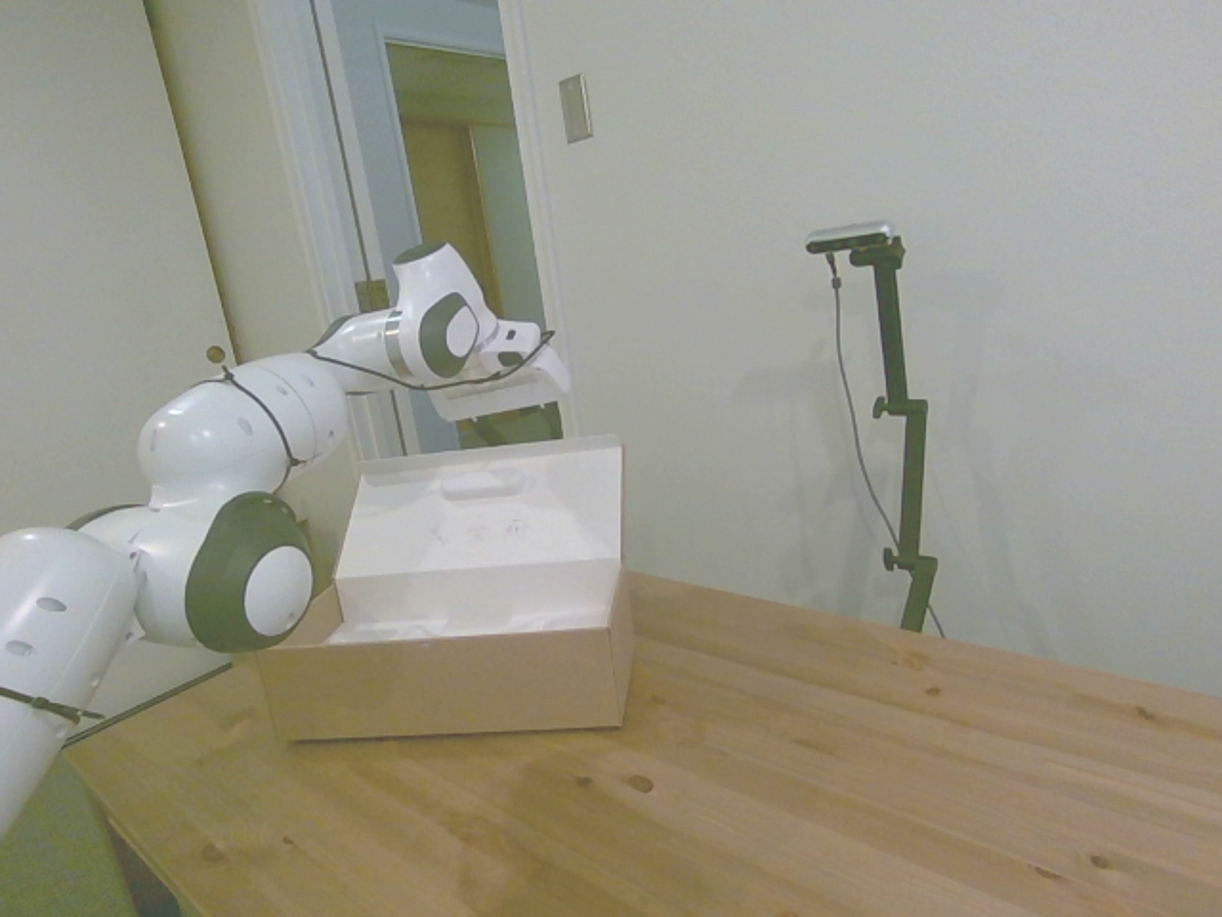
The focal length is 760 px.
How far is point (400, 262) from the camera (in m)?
0.885
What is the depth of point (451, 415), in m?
1.068
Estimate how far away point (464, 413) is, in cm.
106.2
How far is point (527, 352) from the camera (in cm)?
95.4
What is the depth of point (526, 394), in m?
1.021
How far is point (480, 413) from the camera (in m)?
1.058
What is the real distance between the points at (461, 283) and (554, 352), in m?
0.156
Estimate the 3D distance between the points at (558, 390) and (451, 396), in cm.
15.5
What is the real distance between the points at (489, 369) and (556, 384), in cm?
9.0
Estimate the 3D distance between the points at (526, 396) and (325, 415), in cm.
38.0
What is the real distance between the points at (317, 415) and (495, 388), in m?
0.378
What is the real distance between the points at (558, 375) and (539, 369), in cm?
2.7
